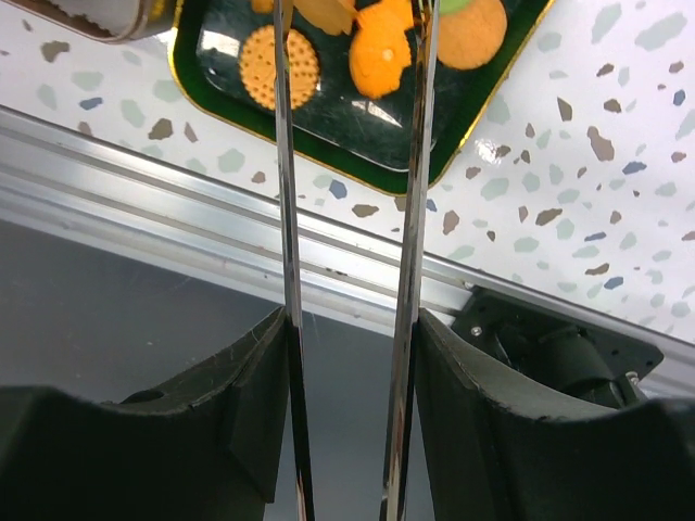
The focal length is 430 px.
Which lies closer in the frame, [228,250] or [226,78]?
[226,78]

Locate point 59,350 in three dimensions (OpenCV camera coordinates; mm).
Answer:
(-280, 78, 398)

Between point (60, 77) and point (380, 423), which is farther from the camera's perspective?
point (380, 423)

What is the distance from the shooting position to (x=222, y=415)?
6.9cm

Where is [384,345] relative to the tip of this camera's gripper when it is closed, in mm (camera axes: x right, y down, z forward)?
(28, 54, 244)

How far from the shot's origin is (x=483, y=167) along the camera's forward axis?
30.3cm

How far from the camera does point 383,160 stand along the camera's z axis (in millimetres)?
298

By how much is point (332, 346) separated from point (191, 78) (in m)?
0.245

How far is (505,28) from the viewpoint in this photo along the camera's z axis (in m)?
0.243

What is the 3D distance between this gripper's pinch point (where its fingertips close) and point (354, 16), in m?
0.172

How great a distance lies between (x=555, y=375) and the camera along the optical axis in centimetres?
34.3

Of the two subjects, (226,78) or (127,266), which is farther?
(127,266)

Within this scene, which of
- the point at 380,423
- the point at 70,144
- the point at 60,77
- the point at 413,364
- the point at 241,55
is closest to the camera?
the point at 413,364

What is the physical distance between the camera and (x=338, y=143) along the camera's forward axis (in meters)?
0.292

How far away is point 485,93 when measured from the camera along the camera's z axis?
0.840 feet

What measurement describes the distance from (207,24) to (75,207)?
0.173 m

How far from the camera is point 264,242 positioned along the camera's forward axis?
33.6cm

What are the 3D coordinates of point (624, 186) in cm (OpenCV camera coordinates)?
(19.7, -5.9, 31.0)

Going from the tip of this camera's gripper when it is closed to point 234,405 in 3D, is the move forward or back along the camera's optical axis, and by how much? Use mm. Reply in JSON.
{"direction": "back", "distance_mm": 75}

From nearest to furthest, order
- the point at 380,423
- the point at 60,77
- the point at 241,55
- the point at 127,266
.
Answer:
1. the point at 241,55
2. the point at 60,77
3. the point at 127,266
4. the point at 380,423

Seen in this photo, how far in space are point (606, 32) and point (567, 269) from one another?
0.175 meters

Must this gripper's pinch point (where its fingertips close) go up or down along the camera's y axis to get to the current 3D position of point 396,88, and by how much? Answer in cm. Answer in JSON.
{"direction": "up", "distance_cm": 12.5}

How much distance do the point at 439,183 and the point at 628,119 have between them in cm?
13.1

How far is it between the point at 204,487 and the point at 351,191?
26.6cm

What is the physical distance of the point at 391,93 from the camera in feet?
0.893

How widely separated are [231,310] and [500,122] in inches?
10.26

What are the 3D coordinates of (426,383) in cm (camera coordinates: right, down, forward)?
(2.0, 3.3, 12.1)
